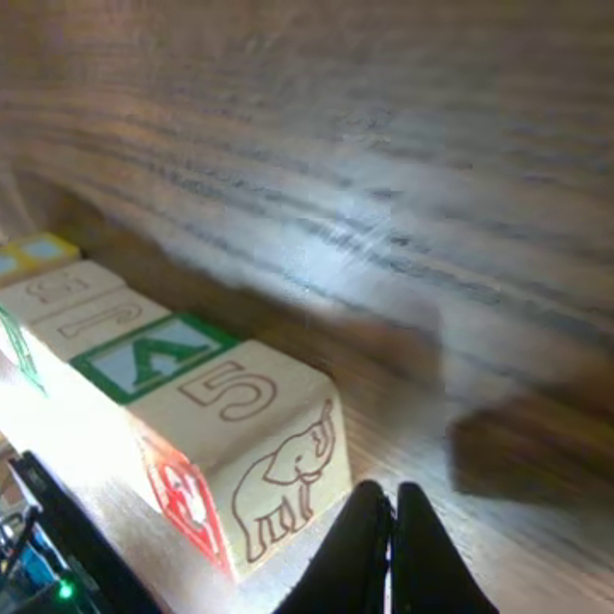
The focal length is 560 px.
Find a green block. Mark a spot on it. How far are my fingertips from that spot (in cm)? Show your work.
Where the fingertips would meet: pixel (384, 508), depth ≈ 9.5 cm
Green block: pixel (139, 360), depth ≈ 12.2 cm
Forward = object depth - fingertip depth = 12.2 - 9.5 = 2.7 cm
Right of the fingertips ≈ -5.4 cm
Down from the fingertips ≈ -2.3 cm
Straight-line distance = sqrt(forward^2 + right^2 + down^2) = sqrt(2.7^2 + (-5.4)^2 + (-2.3)^2) = 6.5 cm
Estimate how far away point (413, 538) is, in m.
0.071
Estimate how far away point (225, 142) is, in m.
0.101
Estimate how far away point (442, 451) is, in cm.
9.4
